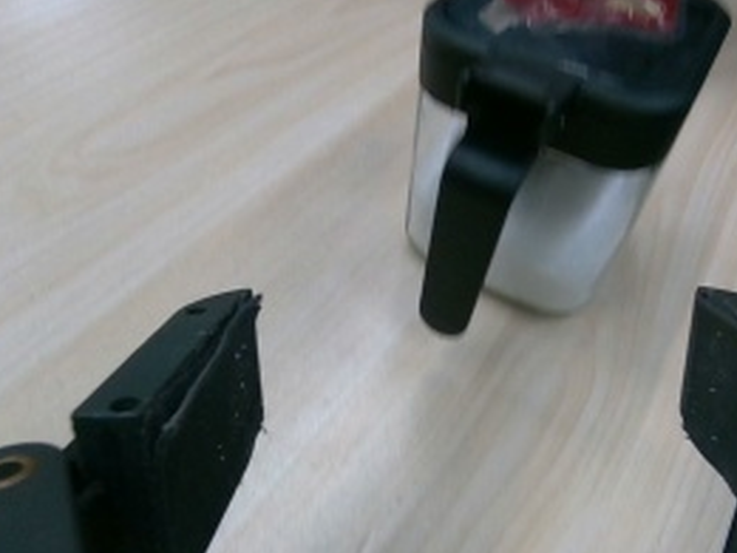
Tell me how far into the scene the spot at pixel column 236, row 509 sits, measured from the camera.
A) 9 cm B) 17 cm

B)

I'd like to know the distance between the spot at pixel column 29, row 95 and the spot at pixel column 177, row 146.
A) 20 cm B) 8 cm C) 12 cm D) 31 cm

B)

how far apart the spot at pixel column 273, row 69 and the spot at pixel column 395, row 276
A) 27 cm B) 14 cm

B)

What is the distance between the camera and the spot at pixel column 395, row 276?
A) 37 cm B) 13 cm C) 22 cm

C)

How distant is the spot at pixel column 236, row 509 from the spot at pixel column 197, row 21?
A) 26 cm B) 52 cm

A)

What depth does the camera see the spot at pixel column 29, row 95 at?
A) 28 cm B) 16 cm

A)

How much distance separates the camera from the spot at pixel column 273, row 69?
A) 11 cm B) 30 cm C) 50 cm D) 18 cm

B)

